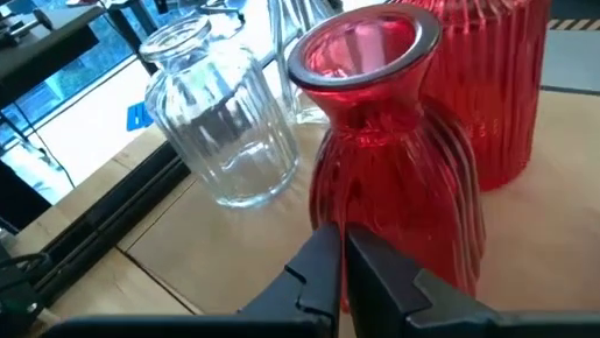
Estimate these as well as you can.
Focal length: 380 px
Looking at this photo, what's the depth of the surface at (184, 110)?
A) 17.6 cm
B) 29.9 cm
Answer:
A)
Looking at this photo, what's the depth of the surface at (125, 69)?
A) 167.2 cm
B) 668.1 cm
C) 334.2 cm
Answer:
C)
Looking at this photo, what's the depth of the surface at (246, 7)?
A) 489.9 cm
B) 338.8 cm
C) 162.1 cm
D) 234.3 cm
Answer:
B)
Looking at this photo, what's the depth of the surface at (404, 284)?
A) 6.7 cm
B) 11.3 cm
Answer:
A)
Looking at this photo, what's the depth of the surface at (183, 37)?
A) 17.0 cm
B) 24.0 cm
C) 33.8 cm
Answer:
A)
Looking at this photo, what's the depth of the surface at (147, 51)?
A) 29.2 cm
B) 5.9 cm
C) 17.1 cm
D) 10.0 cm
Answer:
C)
